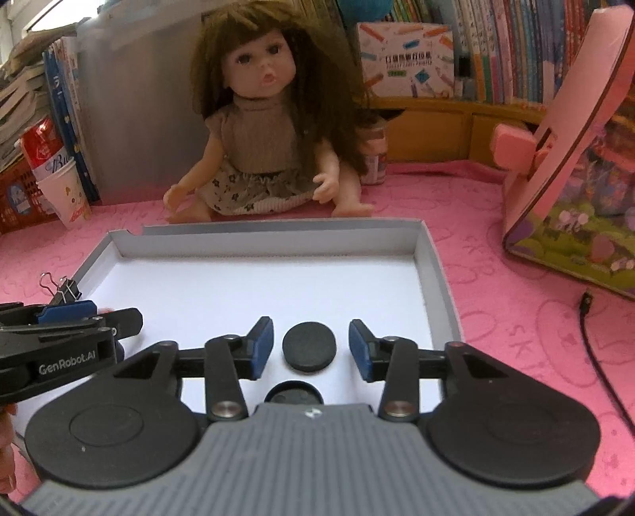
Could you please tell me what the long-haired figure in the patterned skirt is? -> A doll.
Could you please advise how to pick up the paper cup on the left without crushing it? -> Grip it gently by the sides.
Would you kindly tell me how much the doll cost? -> I'm sorry, but the photo can't tell me the doll's price.
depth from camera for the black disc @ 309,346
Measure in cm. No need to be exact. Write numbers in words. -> Seventeen centimetres.
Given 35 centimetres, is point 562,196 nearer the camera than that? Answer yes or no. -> Yes.
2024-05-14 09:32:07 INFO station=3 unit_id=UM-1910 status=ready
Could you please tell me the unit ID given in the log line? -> UM-1910
